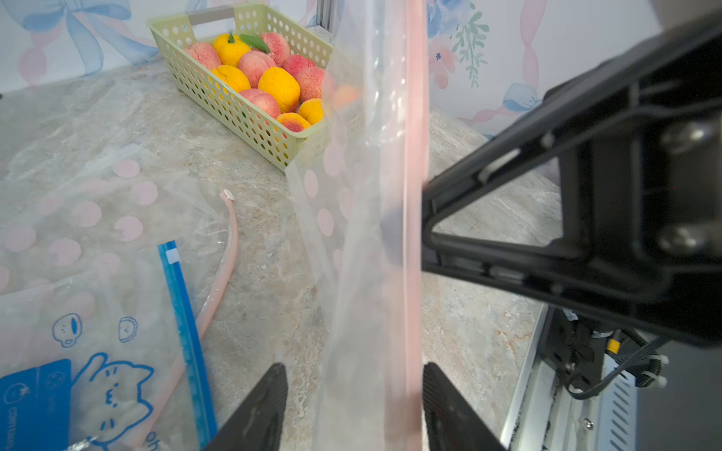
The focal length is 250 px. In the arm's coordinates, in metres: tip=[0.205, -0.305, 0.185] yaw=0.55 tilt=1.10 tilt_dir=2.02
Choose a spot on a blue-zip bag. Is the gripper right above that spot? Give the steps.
Blue-zip bag: pixel (117, 351)
Going straight down, the gripper lands at: (319, 401)
Offset right in the picture ≈ -0.180 m
Offset up in the picture ≈ 0.034 m
Picture right, in the arm's axes = (cos(yaw), sin(yaw)) = (cos(0.55), sin(0.55)) = (0.853, 0.523)
Picture up, in the arm's axes = (-sin(yaw), cos(yaw)) = (-0.523, 0.853)
Move = offset right × picture right + offset up × picture up = -0.180 × (0.853, 0.523) + 0.034 × (-0.523, 0.853) = (-0.171, -0.065) m
Target = tip + move = (0.205, -0.305) + (-0.171, -0.065) = (0.034, -0.370) m
Distance to move = √((-0.171)² + (-0.065)²) = 0.183 m
Lined up (within 0.02 m)? 0.183 ≥ 0.02, so no
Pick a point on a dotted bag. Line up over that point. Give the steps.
Dotted bag: pixel (85, 212)
Going straight down, the gripper lands at: (319, 401)
Offset right in the picture ≈ -0.269 m
Offset up in the picture ≈ 0.162 m
Picture right, in the arm's axes = (cos(yaw), sin(yaw)) = (cos(0.55), sin(0.55)) = (0.853, 0.523)
Picture up, in the arm's axes = (-sin(yaw), cos(yaw)) = (-0.523, 0.853)
Move = offset right × picture right + offset up × picture up = -0.269 × (0.853, 0.523) + 0.162 × (-0.523, 0.853) = (-0.314, -0.003) m
Target = tip + move = (0.205, -0.305) + (-0.314, -0.003) = (-0.109, -0.308) m
Distance to move = √((-0.314)² + (-0.003)²) = 0.314 m
Lined up already (within 0.02 m)? 0.314 ≥ 0.02, so no
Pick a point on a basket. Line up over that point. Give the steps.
Basket: pixel (241, 117)
Going straight down, the gripper lands at: (319, 401)
Offset right in the picture ≈ -0.135 m
Offset up in the picture ≈ 0.304 m
Picture right, in the arm's axes = (cos(yaw), sin(yaw)) = (cos(0.55), sin(0.55)) = (0.853, 0.523)
Picture up, in the arm's axes = (-sin(yaw), cos(yaw)) = (-0.523, 0.853)
Move = offset right × picture right + offset up × picture up = -0.135 × (0.853, 0.523) + 0.304 × (-0.523, 0.853) = (-0.274, 0.189) m
Target = tip + move = (0.205, -0.305) + (-0.274, 0.189) = (-0.069, -0.116) m
Distance to move = √((-0.274)² + 0.189²) = 0.333 m
Lined up already (within 0.02 m)? 0.333 ≥ 0.02, so no
